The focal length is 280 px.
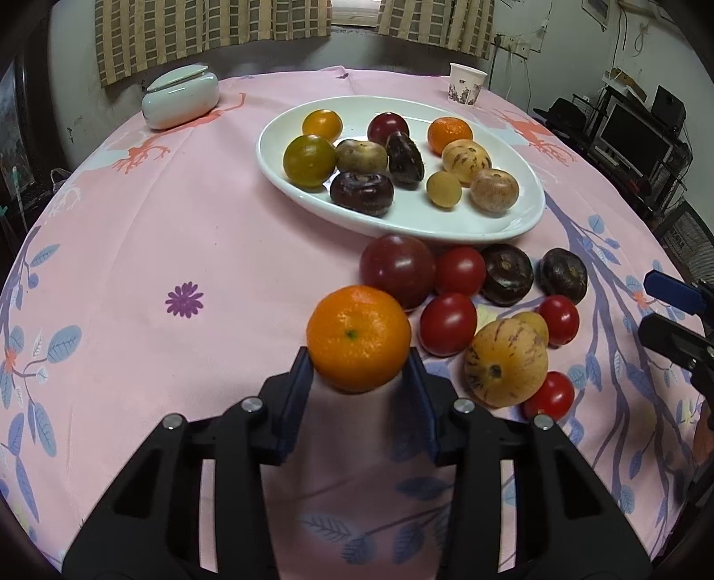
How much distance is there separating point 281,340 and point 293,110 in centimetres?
23.2

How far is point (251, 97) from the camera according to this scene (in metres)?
0.35

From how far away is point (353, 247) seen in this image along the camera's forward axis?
0.17 m

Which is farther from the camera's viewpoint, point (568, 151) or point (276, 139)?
point (568, 151)

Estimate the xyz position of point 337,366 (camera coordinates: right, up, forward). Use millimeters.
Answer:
(-7, -32, 101)

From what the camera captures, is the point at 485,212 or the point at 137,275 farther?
the point at 485,212

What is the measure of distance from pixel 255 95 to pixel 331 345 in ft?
1.48

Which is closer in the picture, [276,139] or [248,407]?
[248,407]

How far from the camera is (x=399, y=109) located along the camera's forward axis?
28.6 cm

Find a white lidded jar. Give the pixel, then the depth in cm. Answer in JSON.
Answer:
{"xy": [181, 96], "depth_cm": 27.2}

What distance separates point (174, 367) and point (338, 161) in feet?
0.56

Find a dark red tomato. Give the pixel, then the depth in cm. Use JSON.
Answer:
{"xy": [397, 271], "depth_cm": 12.6}

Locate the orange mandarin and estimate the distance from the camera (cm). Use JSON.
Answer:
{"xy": [358, 338], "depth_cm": 10.1}

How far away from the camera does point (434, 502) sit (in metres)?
0.09

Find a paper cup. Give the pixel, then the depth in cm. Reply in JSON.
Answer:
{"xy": [467, 84], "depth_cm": 36.9}

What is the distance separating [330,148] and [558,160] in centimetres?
37.3

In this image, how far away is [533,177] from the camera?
206 mm

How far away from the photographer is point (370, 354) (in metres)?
0.10

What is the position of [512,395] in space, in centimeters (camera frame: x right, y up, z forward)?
(6.8, -4.9, 9.9)

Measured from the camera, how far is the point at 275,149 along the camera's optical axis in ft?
0.67

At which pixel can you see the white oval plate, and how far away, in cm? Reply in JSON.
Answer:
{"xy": [446, 221], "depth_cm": 18.9}

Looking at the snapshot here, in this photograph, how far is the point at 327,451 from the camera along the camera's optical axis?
0.333ft

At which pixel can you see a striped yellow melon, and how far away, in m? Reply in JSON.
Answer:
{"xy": [505, 362], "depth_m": 0.100}
